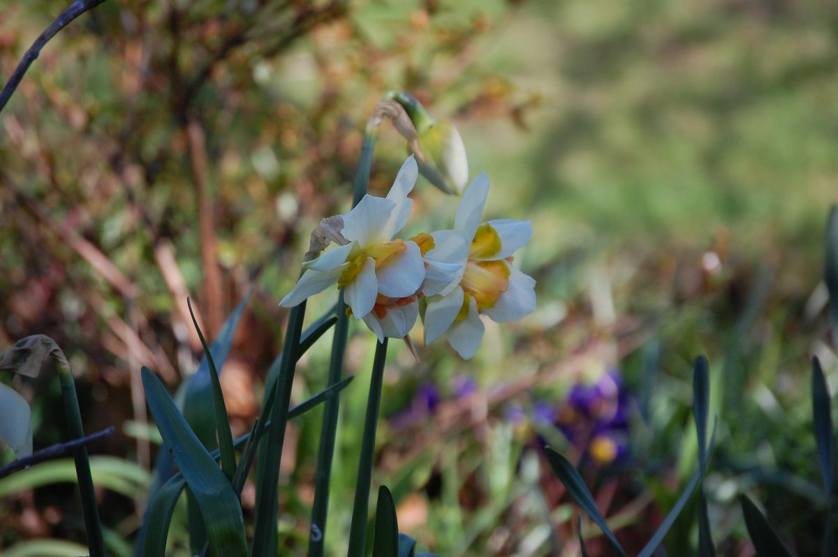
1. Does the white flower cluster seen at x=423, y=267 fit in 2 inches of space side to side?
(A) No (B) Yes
(A) No
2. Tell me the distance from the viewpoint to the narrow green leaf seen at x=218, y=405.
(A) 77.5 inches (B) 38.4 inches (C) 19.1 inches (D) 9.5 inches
(C) 19.1 inches
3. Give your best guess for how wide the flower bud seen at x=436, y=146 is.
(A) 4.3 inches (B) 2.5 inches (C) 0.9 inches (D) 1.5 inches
(C) 0.9 inches
